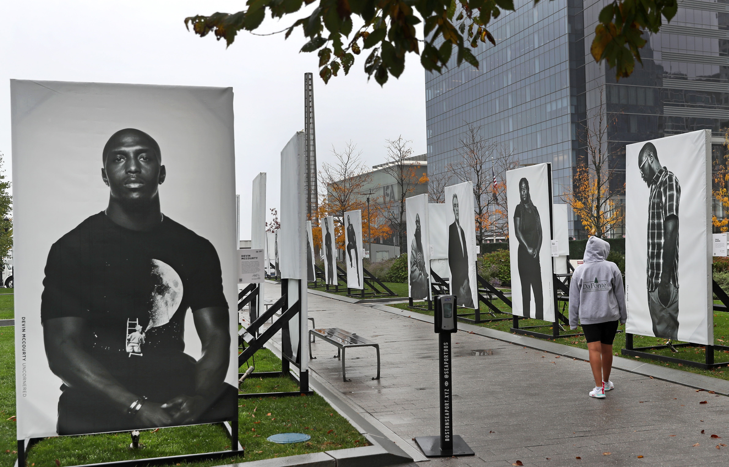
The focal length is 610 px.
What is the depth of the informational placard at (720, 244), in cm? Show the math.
Edges: (719, 233), (719, 256)
Physical size: about 32.7 cm
Apparent size = 256 - 233 = 23 px
Distance = focal length * physical size / apparent size = 610 * 32.7 / 23 = 867.3 cm
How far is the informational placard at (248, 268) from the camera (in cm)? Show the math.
Edges: (250, 248), (250, 283)
Physical size: about 33.0 cm
Apparent size = 283 - 248 = 35 px
Distance = focal length * physical size / apparent size = 610 * 33.0 / 35 = 575.1 cm
